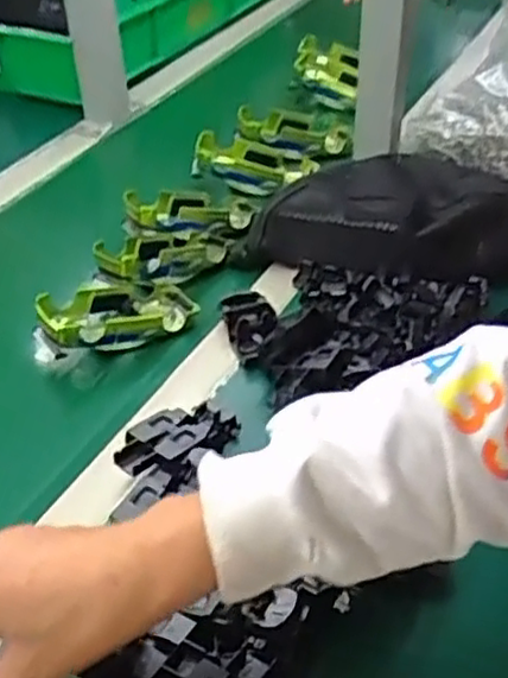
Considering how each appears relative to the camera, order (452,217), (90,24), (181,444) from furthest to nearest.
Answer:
(90,24) → (452,217) → (181,444)

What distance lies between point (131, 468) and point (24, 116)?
2.554 ft

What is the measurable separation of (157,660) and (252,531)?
0.391 ft

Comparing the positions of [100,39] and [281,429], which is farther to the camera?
[100,39]

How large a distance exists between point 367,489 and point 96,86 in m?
0.819

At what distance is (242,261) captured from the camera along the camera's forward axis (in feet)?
2.489

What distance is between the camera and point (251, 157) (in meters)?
0.890

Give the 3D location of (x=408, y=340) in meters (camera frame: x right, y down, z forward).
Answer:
(0.123, 0.005, 0.637)

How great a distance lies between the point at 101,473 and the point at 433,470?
26.6 centimetres

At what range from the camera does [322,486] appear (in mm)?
336

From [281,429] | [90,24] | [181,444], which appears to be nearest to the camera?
[281,429]

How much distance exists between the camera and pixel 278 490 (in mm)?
341

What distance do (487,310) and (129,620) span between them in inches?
17.22

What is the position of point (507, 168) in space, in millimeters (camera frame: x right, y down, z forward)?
(246, -157, 808)

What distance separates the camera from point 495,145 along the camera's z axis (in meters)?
0.815

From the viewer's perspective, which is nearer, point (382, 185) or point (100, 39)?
point (382, 185)

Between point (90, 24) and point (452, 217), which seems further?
point (90, 24)

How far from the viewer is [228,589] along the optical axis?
13.70 inches

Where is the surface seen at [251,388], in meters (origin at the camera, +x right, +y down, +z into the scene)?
(-0.002, 0.044, 0.639)

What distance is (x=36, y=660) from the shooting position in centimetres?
33.3

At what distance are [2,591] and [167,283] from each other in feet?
1.361

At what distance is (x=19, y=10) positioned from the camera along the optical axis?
1.272 metres

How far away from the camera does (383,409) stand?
0.351 meters
